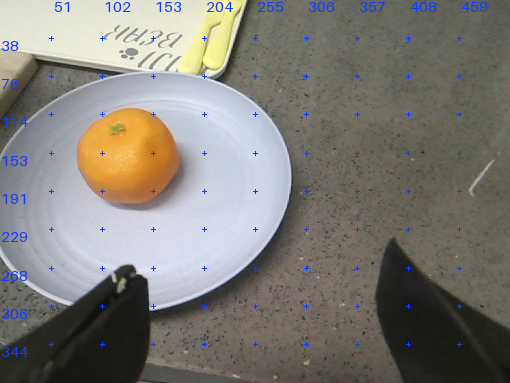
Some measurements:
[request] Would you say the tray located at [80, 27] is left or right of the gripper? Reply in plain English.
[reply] Left, I think.
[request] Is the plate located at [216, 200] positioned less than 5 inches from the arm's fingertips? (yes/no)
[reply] No
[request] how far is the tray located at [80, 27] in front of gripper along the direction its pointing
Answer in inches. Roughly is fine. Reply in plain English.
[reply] That'd be 15 inches.
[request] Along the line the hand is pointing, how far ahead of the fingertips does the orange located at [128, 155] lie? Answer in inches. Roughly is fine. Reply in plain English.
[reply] Approximately 7 inches.
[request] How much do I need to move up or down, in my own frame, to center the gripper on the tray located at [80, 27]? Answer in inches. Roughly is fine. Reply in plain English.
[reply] I'd say 3 inches up.
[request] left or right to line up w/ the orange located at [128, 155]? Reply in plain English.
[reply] That's left.
